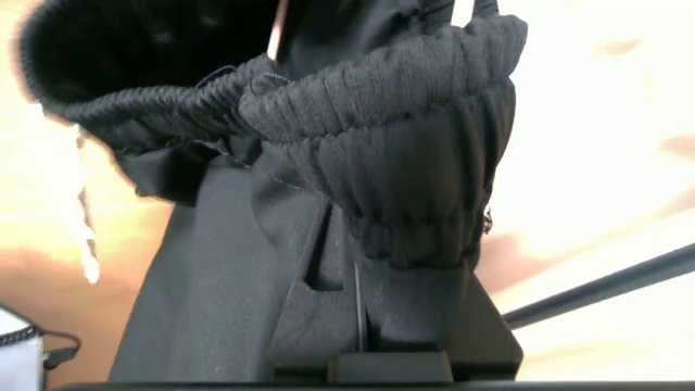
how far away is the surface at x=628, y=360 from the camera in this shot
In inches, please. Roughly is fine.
The surface at x=628, y=360 sits about 20 inches away.

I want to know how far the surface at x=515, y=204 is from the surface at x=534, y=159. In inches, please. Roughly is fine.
I get 4 inches.

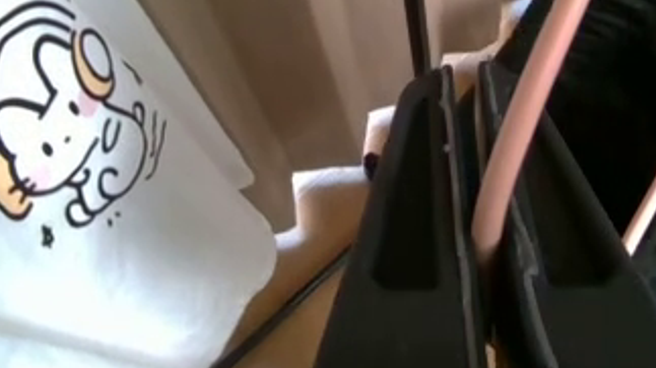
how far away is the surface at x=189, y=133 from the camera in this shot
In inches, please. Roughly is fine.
The surface at x=189, y=133 sits about 28 inches away.

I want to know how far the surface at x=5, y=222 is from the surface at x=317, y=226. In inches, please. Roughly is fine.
I get 33 inches.

